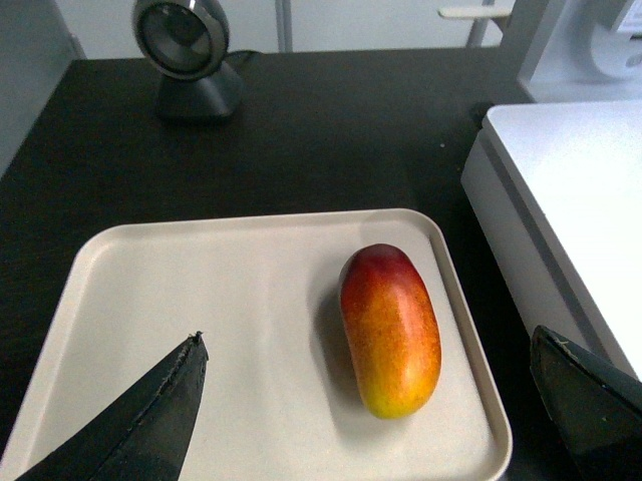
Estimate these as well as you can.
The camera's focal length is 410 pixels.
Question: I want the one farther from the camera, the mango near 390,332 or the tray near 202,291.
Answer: The tray, I'd say.

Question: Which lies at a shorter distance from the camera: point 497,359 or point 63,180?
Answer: Point 497,359 is in front.

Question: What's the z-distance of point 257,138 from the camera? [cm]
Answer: That's 45.1 centimeters.

